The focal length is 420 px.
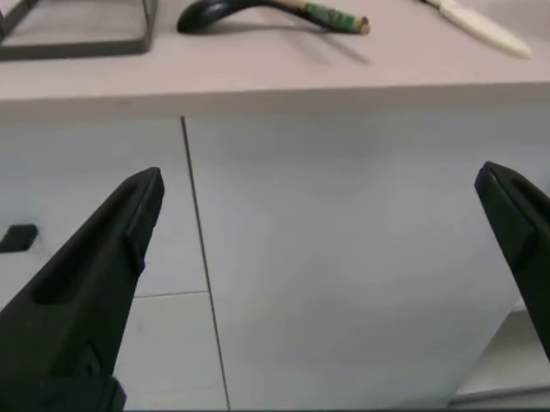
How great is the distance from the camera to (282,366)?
56.3cm

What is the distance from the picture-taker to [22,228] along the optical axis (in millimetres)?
359

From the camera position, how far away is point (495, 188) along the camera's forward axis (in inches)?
4.57

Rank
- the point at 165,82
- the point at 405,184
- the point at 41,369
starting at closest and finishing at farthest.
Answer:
the point at 41,369, the point at 165,82, the point at 405,184

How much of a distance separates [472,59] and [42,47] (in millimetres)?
328

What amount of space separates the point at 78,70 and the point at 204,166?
11.0 centimetres

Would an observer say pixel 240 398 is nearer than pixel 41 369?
No

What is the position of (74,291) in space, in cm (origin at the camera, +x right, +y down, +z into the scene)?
(-4.0, 1.7, 8.7)

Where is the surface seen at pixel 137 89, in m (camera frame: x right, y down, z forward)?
(-0.090, -0.076, 0.281)

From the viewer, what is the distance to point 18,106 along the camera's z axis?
276mm

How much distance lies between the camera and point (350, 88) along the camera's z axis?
0.29m

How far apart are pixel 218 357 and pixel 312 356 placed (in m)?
0.12

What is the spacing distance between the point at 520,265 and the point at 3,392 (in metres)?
0.11

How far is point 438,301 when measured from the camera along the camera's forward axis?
0.50 meters

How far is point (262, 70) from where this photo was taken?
1.001ft

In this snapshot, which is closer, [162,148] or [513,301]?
[162,148]

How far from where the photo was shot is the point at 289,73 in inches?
11.89

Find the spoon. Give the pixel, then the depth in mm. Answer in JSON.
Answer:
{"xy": [231, 10], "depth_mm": 355}
